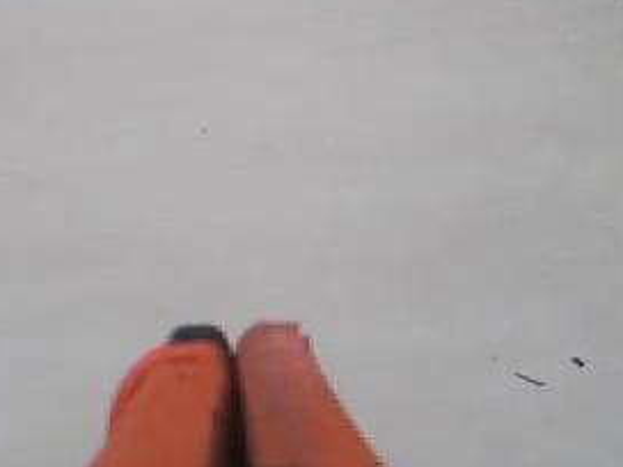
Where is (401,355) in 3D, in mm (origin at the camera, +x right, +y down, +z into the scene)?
(28, 38, 367)

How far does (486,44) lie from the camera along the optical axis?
20.34 inches

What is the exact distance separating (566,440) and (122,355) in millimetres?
137

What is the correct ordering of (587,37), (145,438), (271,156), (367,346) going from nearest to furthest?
(145,438) → (367,346) → (271,156) → (587,37)

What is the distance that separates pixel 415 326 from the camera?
378 millimetres

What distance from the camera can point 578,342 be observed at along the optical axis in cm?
37.3

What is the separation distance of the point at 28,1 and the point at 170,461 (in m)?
0.499

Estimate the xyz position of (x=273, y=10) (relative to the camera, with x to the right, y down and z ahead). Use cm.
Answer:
(-1.8, -10.9, 54.2)

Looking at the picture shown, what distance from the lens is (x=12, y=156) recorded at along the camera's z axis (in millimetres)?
449

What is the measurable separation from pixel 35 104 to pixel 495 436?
24.6 centimetres

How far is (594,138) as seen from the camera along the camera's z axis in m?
0.459

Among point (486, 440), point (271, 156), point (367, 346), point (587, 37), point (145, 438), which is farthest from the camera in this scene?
point (587, 37)

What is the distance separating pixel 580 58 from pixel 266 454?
44.4 cm

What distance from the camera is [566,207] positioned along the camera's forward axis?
425 mm

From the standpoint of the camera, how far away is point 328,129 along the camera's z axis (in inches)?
18.24

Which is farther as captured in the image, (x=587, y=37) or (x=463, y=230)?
(x=587, y=37)

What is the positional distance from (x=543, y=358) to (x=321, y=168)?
0.393 ft

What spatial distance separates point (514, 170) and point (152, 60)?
0.172 metres

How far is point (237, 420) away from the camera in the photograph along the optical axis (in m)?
0.100

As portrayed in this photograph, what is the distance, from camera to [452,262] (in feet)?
1.316

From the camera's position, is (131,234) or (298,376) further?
(131,234)

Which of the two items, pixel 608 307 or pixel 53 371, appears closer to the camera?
pixel 53 371

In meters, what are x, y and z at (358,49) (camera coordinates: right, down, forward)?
(0.022, -0.084, 0.513)
